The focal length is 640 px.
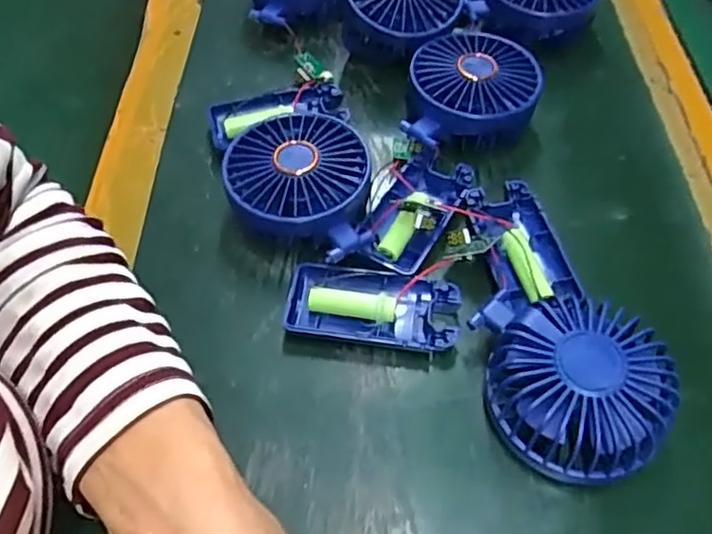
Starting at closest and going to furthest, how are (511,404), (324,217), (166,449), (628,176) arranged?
(166,449) → (511,404) → (324,217) → (628,176)

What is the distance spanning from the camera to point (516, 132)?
41.7 centimetres

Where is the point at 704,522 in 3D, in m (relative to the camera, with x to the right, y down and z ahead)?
(0.163, 0.119, 0.302)

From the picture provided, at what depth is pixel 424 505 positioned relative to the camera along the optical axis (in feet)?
1.002

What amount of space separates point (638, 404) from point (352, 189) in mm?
185

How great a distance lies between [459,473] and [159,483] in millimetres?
149

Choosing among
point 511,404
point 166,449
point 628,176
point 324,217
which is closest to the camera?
point 166,449

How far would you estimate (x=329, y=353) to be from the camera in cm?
35.4

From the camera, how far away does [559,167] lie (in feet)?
1.418

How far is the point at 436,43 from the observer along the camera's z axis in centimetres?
43.9

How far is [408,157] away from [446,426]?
7.11 inches

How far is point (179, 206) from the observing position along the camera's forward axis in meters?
0.407

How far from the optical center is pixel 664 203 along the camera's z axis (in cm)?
40.3

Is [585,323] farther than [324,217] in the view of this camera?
No

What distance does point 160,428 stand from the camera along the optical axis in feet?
0.795

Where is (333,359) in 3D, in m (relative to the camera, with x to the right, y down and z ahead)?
(-0.012, 0.051, 0.353)

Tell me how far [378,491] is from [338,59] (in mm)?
327

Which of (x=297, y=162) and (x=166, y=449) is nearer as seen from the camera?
(x=166, y=449)

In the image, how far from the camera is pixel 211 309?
369mm

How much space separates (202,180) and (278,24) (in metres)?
0.151

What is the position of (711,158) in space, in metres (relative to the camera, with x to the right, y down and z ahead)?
(0.242, -0.074, 0.429)

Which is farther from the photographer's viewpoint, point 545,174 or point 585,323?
point 545,174

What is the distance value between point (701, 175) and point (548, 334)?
0.199 meters
